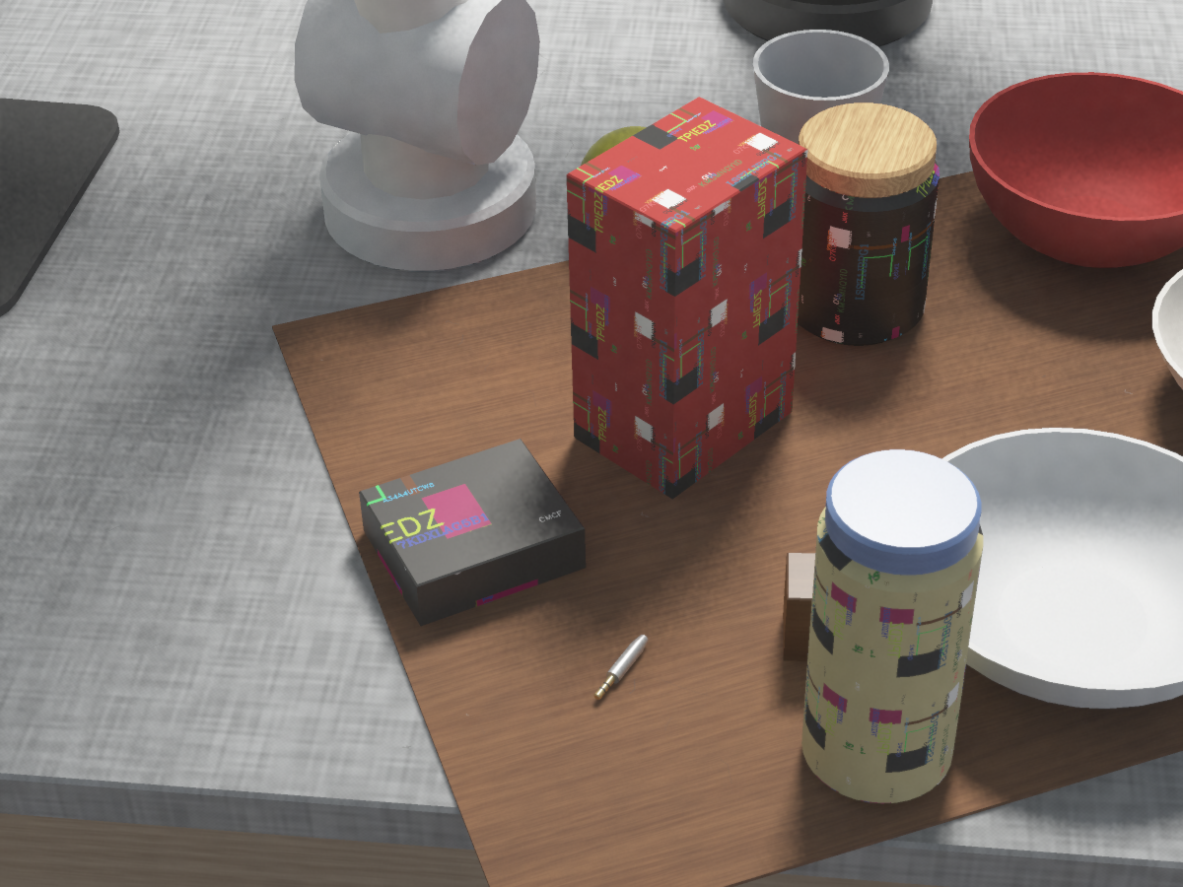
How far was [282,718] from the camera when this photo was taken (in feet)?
3.108

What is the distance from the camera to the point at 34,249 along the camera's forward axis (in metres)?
1.207

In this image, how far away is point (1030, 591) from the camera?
991mm

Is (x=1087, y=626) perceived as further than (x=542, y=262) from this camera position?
No

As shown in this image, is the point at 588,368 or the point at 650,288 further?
the point at 588,368

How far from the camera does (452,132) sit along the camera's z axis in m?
1.135

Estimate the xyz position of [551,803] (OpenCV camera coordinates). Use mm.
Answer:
(-17, 155, 905)

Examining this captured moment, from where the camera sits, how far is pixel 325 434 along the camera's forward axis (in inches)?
43.00

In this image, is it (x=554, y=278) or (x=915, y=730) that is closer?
(x=915, y=730)

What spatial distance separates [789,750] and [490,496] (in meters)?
0.195

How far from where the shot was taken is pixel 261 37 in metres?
1.403

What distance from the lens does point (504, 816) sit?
0.901m

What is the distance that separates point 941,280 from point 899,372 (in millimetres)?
87

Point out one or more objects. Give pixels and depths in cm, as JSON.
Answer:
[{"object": "bowl", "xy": [1078, 567], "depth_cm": 100.3}]

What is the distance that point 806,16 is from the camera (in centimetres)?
135.7

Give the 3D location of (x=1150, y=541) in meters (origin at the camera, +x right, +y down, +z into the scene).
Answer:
(0.267, 0.047, 1.004)

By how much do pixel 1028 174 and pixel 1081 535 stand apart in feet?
0.992

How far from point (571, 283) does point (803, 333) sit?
182 mm
